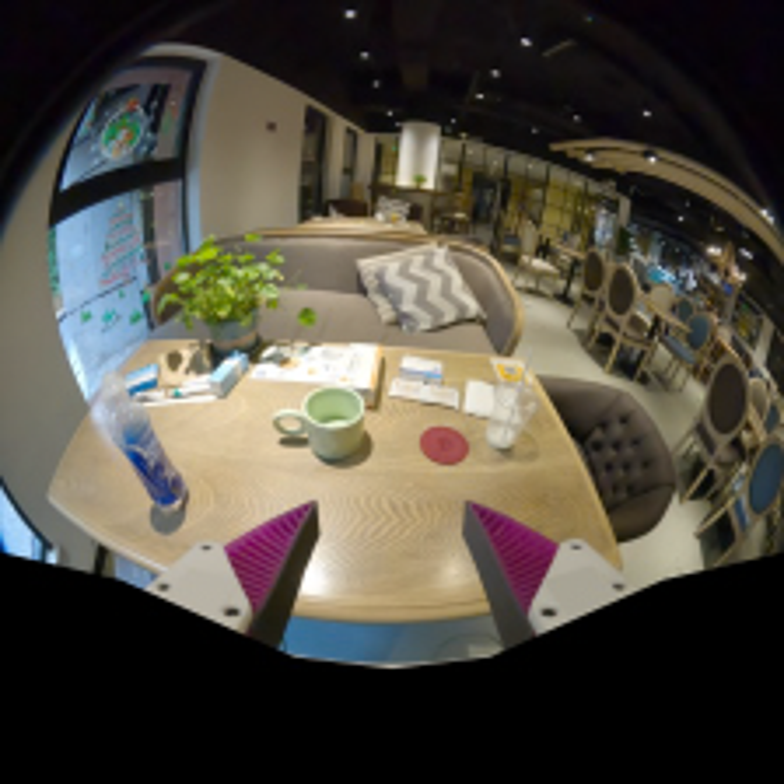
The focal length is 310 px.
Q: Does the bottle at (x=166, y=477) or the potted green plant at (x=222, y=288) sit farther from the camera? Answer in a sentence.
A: Of the bottle at (x=166, y=477) and the potted green plant at (x=222, y=288), the one sitting further away is the potted green plant.
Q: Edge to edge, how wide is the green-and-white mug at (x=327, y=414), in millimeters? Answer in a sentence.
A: To fit around the green-and-white mug at (x=327, y=414), the fingers should spread 108 mm.
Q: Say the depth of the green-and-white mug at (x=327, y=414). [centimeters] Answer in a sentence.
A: The estimated depth of the green-and-white mug at (x=327, y=414) from the camera is 54.2 cm.
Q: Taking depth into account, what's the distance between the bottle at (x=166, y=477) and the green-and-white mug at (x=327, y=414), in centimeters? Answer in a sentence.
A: Going straight from the bottle at (x=166, y=477) to the green-and-white mug at (x=327, y=414) covers 30.6 cm.
